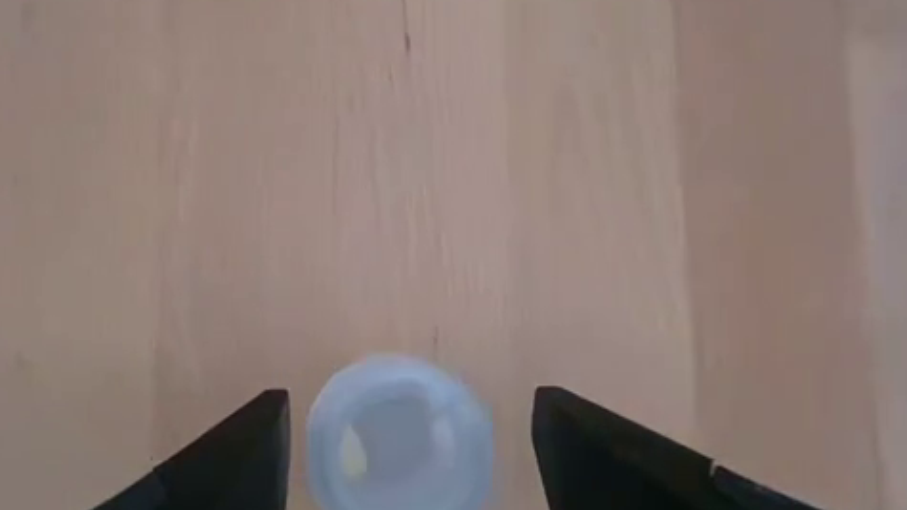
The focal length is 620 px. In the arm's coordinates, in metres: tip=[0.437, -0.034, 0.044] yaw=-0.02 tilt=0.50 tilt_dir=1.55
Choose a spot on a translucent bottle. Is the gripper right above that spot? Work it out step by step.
Translucent bottle: pixel (400, 451)
Where the gripper would land: (405, 413)
Offset right in the picture ≈ -0.002 m
Offset up in the picture ≈ -0.009 m
Picture right, in the arm's axes = (cos(yaw), sin(yaw)) = (cos(-0.02), sin(-0.02)) = (1.000, -0.020)
Picture up, in the arm's axes = (-sin(yaw), cos(yaw)) = (0.020, 1.000)
Move = offset right × picture right + offset up × picture up = -0.002 × (1.000, -0.020) + (-0.009) × (0.020, 1.000) = (-0.002, -0.009) m
New position = tip + move = (0.437, -0.034) + (-0.002, -0.009) = (0.435, -0.043) m
Distance to move = √((-0.002)² + (-0.009)²) = 0.009 m
Lined up (within 0.02 m)? 0.009 < 0.02, so yes
